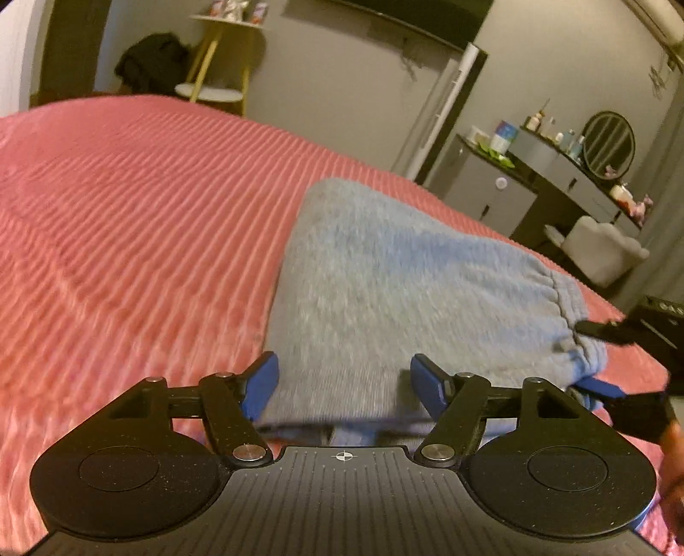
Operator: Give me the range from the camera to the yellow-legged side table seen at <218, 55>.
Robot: Looks like 152.5cm.
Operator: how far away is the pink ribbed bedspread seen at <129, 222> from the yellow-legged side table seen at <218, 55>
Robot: Just about 199.4cm.
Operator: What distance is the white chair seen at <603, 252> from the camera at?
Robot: Close to 120.2cm.
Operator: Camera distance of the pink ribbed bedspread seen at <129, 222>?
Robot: It's roughly 23.6cm from the lens.
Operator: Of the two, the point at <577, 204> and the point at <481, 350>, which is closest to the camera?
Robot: That would be the point at <481, 350>.
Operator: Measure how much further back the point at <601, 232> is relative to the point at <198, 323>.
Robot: 97.4cm more distance.
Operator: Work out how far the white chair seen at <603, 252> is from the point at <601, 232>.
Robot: approx 10.7cm
